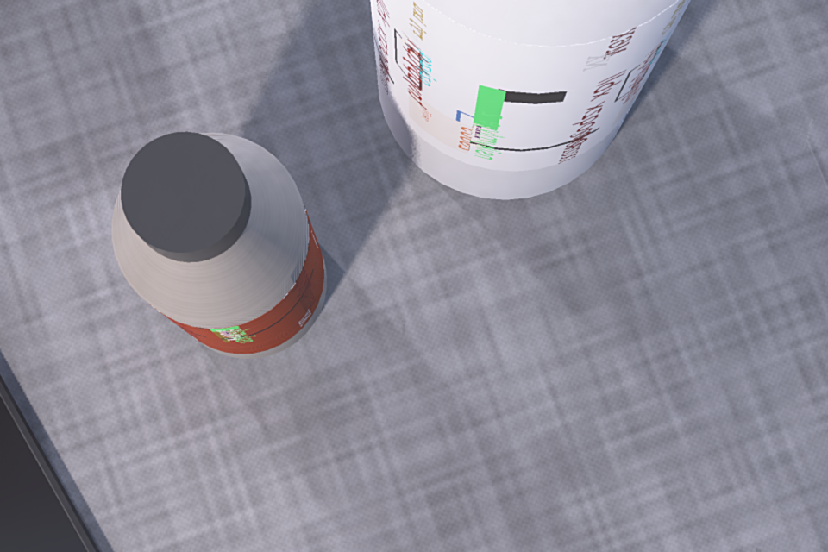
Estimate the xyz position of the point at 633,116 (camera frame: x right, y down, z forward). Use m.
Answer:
(0.076, -0.055, 0.459)

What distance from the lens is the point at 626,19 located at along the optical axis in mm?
292

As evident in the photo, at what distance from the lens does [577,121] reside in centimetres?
36.8

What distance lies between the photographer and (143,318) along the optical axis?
44.7cm

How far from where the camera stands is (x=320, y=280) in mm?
421

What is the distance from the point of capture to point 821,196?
45.4 cm

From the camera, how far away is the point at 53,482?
43.0cm

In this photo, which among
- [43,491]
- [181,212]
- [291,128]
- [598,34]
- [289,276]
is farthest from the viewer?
[291,128]

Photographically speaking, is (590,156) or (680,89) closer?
(590,156)

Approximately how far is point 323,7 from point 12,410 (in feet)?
0.571

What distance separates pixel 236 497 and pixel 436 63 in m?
0.174

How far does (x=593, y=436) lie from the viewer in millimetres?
440

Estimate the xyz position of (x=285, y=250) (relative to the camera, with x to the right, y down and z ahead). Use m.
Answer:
(-0.034, -0.007, 0.351)

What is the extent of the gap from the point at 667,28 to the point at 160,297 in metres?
0.147

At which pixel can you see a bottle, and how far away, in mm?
(220, 242), 319 mm

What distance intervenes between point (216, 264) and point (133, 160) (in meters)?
0.034

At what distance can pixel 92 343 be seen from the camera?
1.461 feet

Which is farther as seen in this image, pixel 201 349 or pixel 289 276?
pixel 201 349
